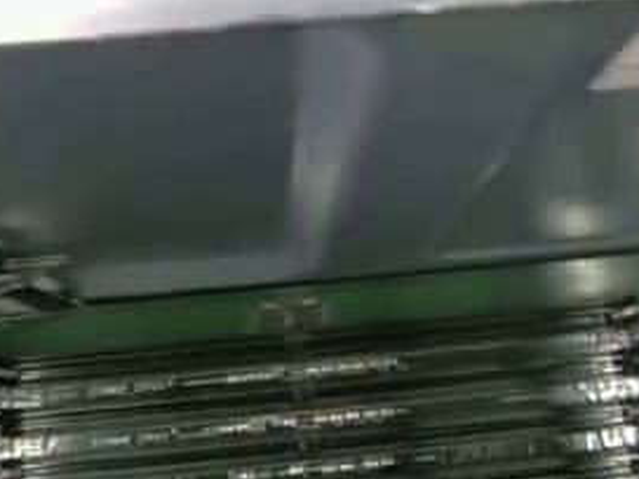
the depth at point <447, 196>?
I'd estimate 14.8 cm.
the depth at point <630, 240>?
I'd estimate 19.6 cm.
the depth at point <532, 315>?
I'd estimate 20.6 cm.
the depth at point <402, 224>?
I'd estimate 16.3 cm.
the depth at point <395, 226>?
I'd estimate 16.4 cm.
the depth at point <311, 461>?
I'd estimate 19.7 cm.
